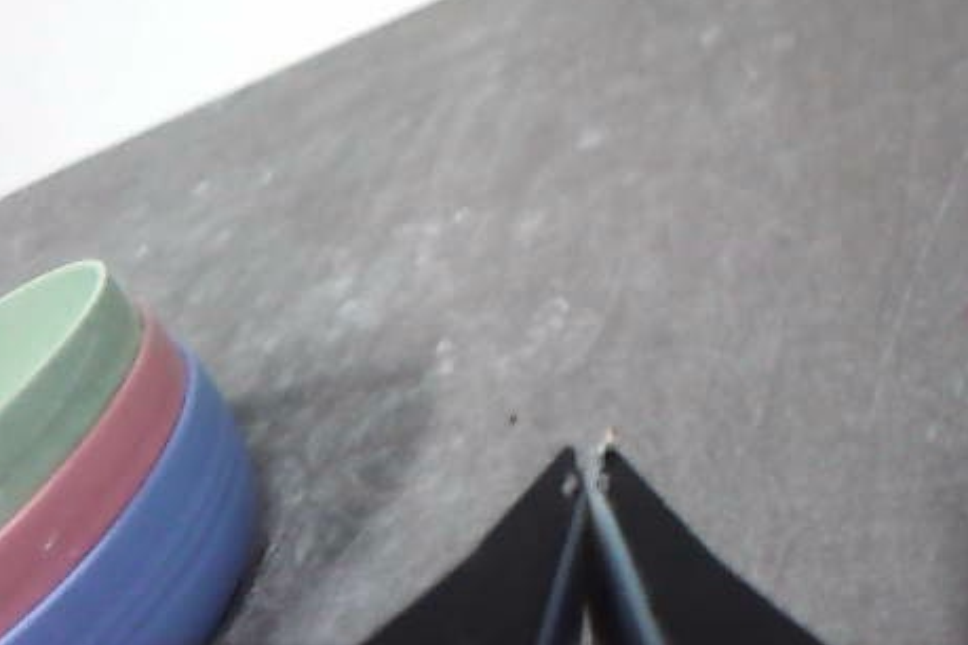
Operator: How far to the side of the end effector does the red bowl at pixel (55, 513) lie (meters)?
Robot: 0.140 m left
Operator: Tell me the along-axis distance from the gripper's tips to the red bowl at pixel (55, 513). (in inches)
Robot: 3.9 in
